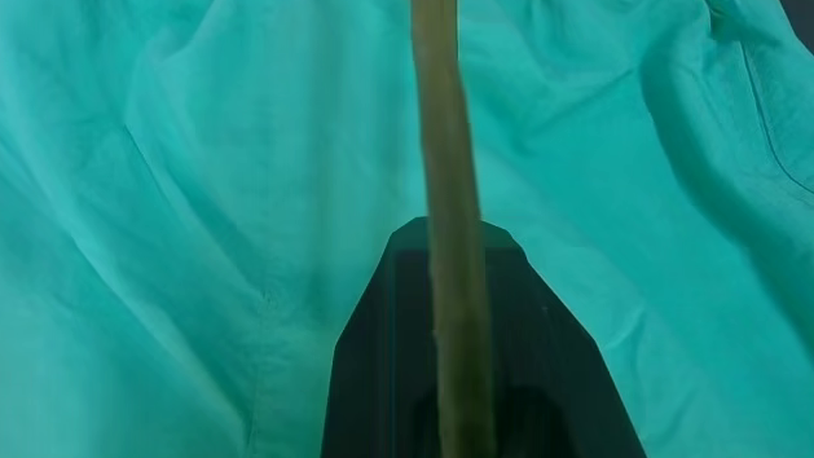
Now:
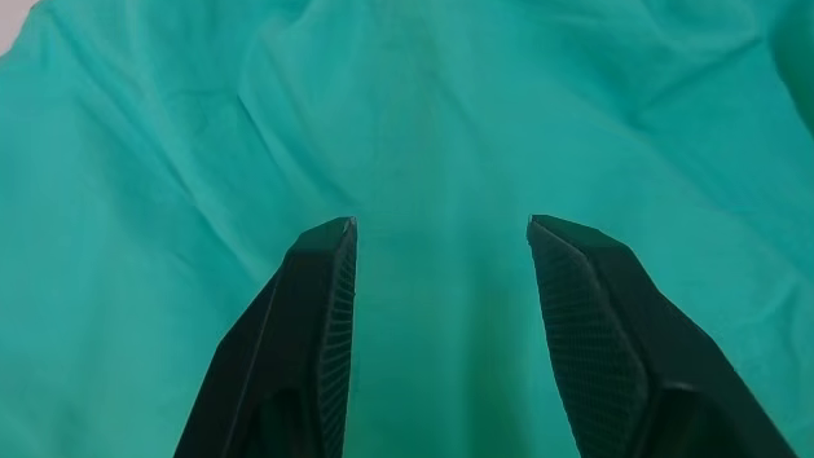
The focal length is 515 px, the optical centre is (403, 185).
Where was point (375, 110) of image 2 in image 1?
[273, 147]
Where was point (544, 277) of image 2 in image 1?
on the gripper
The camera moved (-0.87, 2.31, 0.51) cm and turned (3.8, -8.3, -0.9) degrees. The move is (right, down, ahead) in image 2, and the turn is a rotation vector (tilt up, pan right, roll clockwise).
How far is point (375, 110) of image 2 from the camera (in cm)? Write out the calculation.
Match in image 1: (273, 147)
Lens distortion: small
Corrected for the turn = (273, 147) rotated by (-3.8, 8.3, 0.9) degrees = (351, 180)
Shift in y = 180 - 110 = 70 px
Pixels from centre = 180 - 185 = -5 px
Depth = (focal length · move down - pixels from centre · move ahead) / shift = (515 · 2.31 - (-5) · 0.51) / 70 = (1189.65 - (-2.55)) / 70 = 1192.2 / 70 = 17.0 cm
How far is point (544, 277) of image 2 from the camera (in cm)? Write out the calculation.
Match in image 1: it moves with the camera, so can't triangulate
Depth ≈ 9.6 cm
